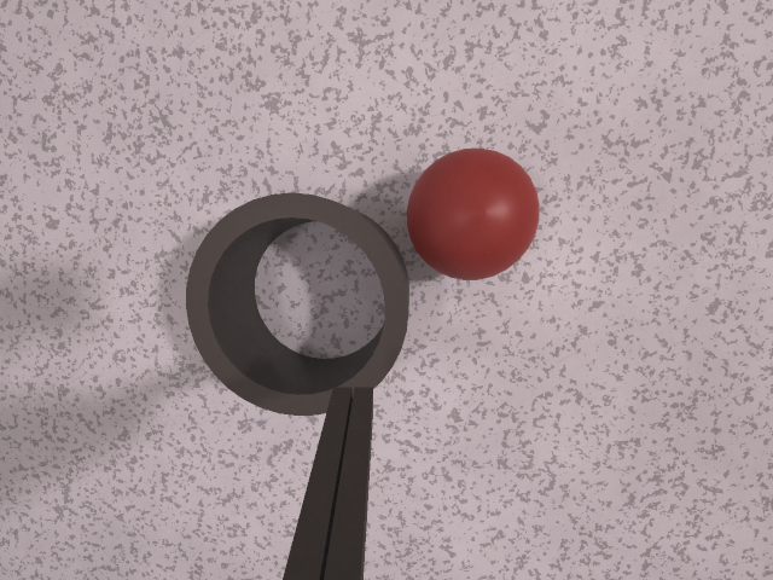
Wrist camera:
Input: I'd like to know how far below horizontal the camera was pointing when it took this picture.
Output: 81°.
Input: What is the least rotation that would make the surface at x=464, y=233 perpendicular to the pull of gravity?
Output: 22°.
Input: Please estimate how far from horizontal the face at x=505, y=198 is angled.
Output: 22°.
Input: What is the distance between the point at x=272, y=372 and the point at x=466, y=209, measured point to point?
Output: 11.6 cm.
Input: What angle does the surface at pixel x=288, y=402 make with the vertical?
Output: 90°.
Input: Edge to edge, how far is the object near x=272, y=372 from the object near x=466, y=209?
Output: 0.8 cm.
